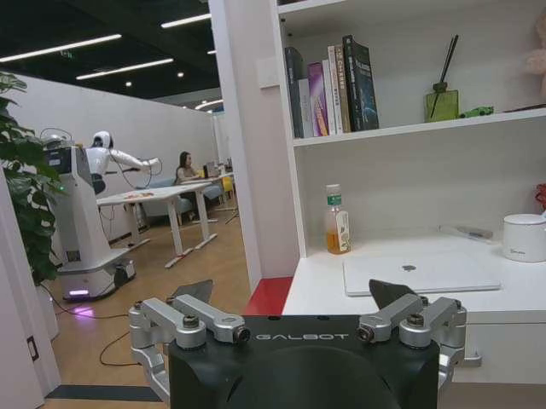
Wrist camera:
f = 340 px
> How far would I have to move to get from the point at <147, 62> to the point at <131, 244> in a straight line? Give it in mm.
3943
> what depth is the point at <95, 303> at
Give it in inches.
108.7
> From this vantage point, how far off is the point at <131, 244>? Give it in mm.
4579
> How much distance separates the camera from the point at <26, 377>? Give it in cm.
157.4
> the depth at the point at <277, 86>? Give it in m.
1.121
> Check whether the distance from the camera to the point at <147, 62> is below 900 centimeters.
Yes.
